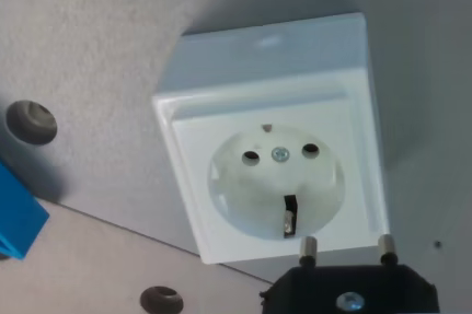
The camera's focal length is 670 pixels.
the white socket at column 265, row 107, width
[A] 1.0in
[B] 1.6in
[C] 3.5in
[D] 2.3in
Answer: D
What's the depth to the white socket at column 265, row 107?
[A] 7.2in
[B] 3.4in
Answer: A
